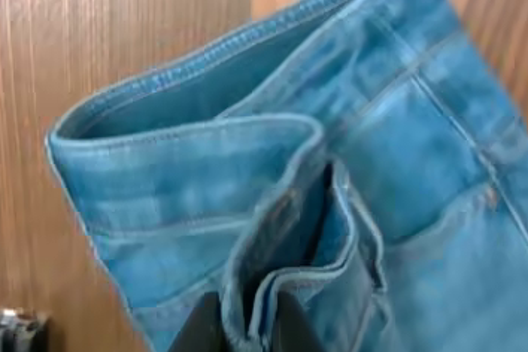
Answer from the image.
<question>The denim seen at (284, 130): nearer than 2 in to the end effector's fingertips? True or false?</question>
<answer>False</answer>
